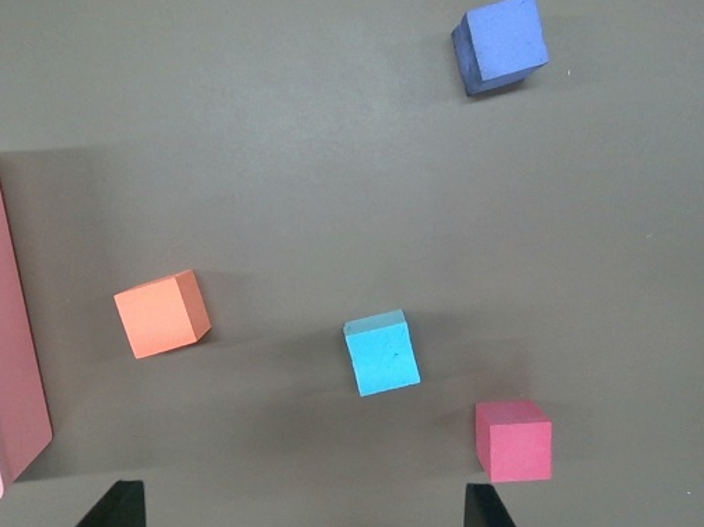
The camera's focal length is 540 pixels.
Question: Guess how far the spot at (174,95) is from the lens. No need to be exact. Write numbers in words.
Answer: twenty-one inches

Question: Compute the depth of the spot at (445,42) in camera coordinates. No need to be exact. Write numbers in words.
Answer: twenty-one inches

Question: Distance of the spot at (331,358) from the lens? No need to be exact. Write numbers in words.
Answer: twenty-two inches

Question: Please determine how far apart the spot at (205,37) and the spot at (678,287) are. No need to be exact. Write numbers in words.
Answer: twenty-one inches

Question: Has the spot at (300,71) got more than 8.2 inches of space between it and the camera? True or false?
Answer: true

Question: Can you tell how far the spot at (205,37) is from the camera? No need to be exact. Write numbers in words.
Answer: twenty inches

Question: How far is the spot at (300,71) from the spot at (445,42)? No need to be exact. Write numbers in words.
Answer: six inches

